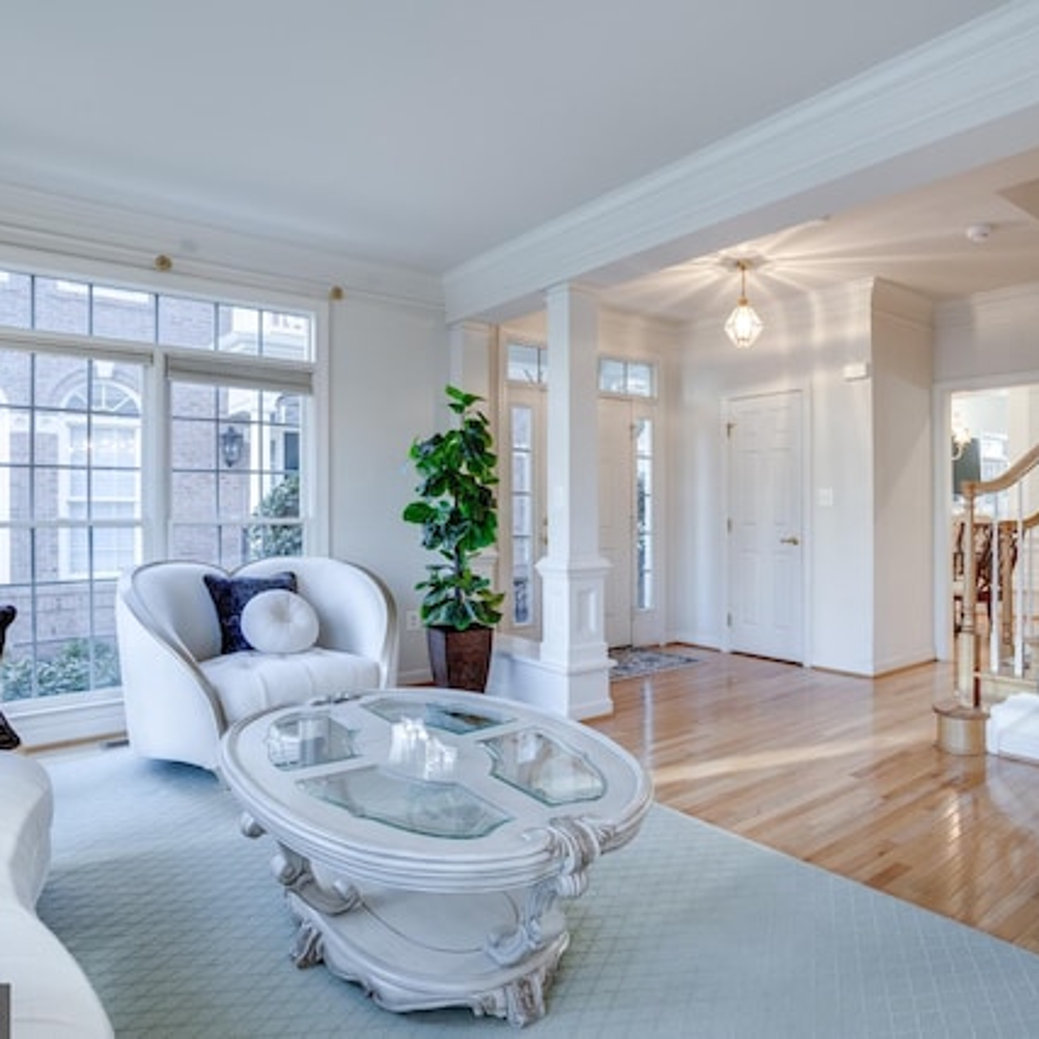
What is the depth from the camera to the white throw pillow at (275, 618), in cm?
357.4
